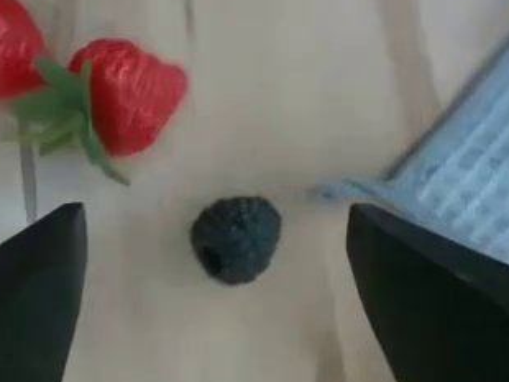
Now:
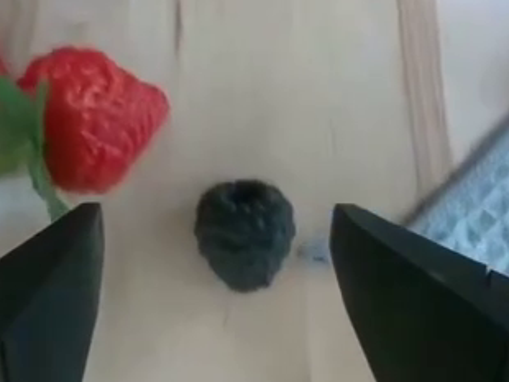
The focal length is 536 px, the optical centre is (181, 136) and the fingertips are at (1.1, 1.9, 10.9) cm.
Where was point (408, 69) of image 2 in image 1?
[391, 30]
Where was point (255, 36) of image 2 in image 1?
[255, 18]
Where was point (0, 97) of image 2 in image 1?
[54, 82]
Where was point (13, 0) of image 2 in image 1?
[55, 11]
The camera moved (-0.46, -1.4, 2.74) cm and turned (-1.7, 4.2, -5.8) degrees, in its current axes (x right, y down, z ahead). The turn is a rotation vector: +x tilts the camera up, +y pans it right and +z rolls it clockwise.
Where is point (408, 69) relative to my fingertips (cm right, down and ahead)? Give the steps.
Match in image 1: (391, 30)
Lens distortion: small
Corrected for the turn = (391, 30) rotated by (1.7, -4.2, 5.8) degrees = (358, 36)
Shift in x = 358 - 408 = -50 px
Pixels from centre = 358 - 181 = 177 px
Depth = (focal length * move right - pixels from centre * move ahead) / shift = (536 * (-0.46) - 177 * 2.74) / (-50) = (-246.56 - 484.98) / (-50) = -731.54 / (-50) = 14.6 cm
Right of the camera = (x - centre x) * depth / focal length = (408 - 181) * 14.6 / 536 = 6.2 cm
Down from the camera = (y - centre y) * depth / focal length = (69 - 136) * 14.6 / 536 = -1.8 cm
From the fingertips = (right, down, depth) - fingertips = (6.2, -1.8, 14.6) - (1.1, 1.9, 10.9) = (5.1, -3.7, 3.7) cm
Would the fingertips close on that exact spot? no
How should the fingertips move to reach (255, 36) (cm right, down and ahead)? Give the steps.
Match in image 1: (255, 18)
Lens distortion: small
Corrected for the turn = (255, 18) rotated by (1.7, -4.2, 5.8) degrees = (228, 8)
Shift in y = 8 - 36 = -28 px
Pixels from centre = 8 - 136 = -128 px
Depth = (focal length * move down - pixels from centre * move ahead) / shift = (536 * (-1.4) - (-128) * 2.74) / (-28) = (-750.4 - (-350.72)) / (-28) = -399.68 / (-28) = 14.3 cm
Right of the camera = (x - centre x) * depth / focal length = (255 - 181) * 14.3 / 536 = 2.0 cm
Down from the camera = (y - centre y) * depth / focal length = (36 - 136) * 14.3 / 536 = -2.7 cm
From the fingertips = (right, down, depth) - fingertips = (2.0, -2.7, 14.3) - (1.1, 1.9, 10.9) = (0.9, -4.6, 3.4) cm
Would the fingertips close on that exact spot? no
